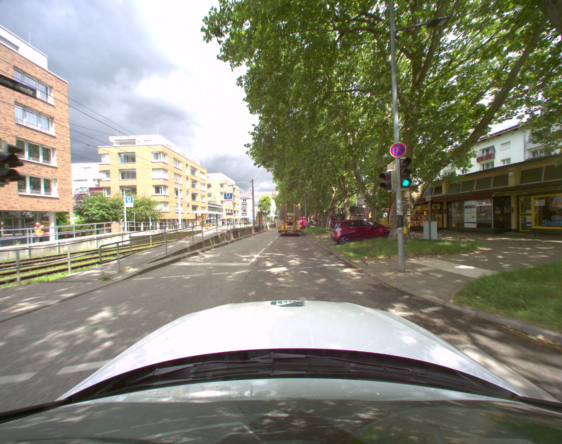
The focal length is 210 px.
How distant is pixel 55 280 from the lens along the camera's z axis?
5.82m

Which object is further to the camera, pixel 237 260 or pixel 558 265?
pixel 237 260

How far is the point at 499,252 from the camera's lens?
7361 millimetres

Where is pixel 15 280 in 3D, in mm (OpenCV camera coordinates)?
(-7914, 1729, 6165)

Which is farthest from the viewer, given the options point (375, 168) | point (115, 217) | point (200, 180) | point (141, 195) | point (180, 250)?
point (200, 180)

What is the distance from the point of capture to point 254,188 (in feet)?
95.4

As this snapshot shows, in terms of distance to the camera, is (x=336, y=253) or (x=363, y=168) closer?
(x=336, y=253)

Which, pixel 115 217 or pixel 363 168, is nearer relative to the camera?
pixel 363 168

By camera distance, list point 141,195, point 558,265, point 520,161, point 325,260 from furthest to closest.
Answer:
point 141,195, point 520,161, point 325,260, point 558,265

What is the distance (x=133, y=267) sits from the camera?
268 inches

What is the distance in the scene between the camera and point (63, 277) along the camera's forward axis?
6062 mm

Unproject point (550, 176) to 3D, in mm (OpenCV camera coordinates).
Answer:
(13664, -2228, 10807)

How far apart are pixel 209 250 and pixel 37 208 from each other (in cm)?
1786

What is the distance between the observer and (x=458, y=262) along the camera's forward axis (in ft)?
21.5

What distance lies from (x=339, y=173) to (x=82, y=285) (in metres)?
16.6

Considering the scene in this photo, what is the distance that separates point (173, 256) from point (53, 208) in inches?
751

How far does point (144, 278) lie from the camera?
5901mm

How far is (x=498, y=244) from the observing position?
28.5ft

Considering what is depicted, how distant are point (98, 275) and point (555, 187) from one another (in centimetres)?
1828

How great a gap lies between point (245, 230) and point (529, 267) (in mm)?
20649

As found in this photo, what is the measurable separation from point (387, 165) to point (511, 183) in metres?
11.9

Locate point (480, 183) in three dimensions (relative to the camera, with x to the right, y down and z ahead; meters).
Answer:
(13.33, -2.51, 14.36)

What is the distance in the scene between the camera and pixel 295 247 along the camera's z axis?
13.1 meters
